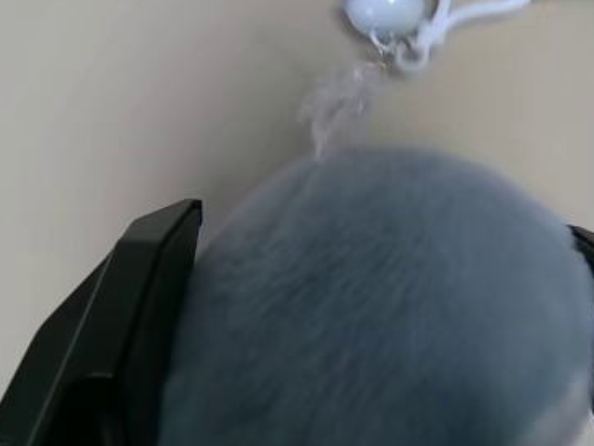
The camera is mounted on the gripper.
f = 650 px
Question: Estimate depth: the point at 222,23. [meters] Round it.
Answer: That's 0.15 m.

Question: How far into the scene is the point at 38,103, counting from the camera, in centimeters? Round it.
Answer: Roughly 15 cm from the viewpoint.

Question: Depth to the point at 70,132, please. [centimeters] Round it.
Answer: Roughly 15 cm from the viewpoint.

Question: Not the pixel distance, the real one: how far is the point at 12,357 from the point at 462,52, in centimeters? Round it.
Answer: I get 13 cm.

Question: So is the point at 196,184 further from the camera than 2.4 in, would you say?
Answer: Yep.

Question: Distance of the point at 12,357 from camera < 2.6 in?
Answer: Nope.

